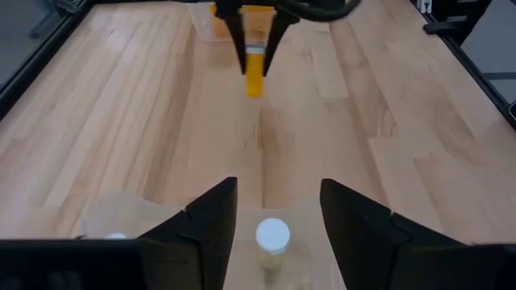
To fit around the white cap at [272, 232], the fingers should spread 2.5 cm.
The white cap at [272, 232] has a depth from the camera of 19.7 cm.
